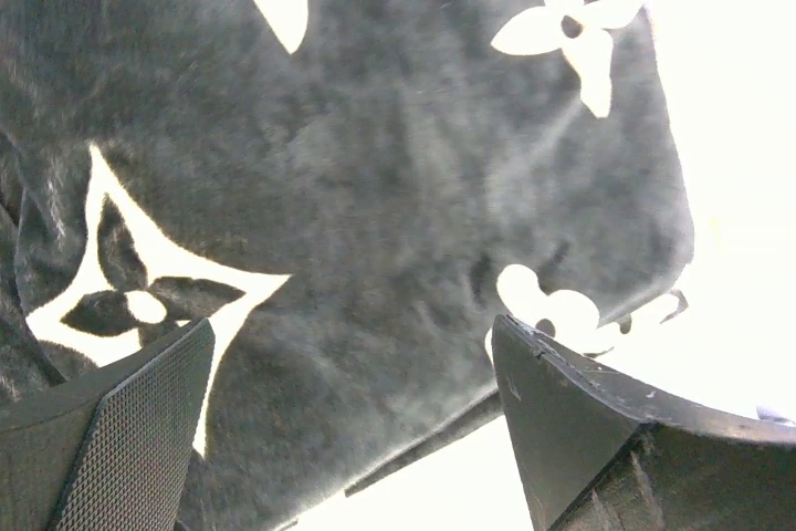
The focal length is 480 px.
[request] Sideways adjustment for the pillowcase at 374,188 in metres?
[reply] 0.014 to the right
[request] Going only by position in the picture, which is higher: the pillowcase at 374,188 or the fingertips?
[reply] the pillowcase at 374,188
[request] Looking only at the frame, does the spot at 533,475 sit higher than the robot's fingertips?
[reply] no
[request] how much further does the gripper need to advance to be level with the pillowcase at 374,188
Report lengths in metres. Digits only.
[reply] 0.161
